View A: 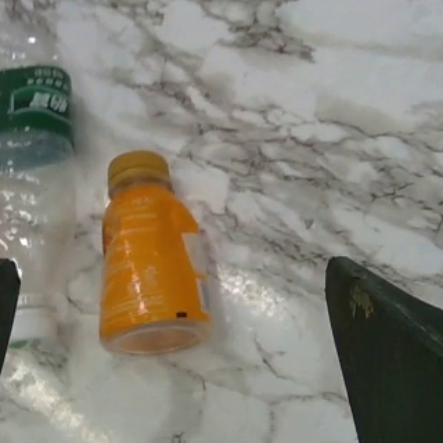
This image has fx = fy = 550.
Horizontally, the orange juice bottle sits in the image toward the left.
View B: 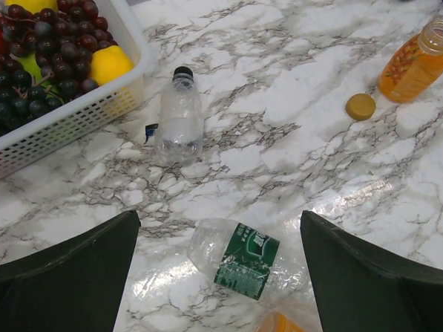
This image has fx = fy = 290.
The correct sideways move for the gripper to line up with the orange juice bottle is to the right.
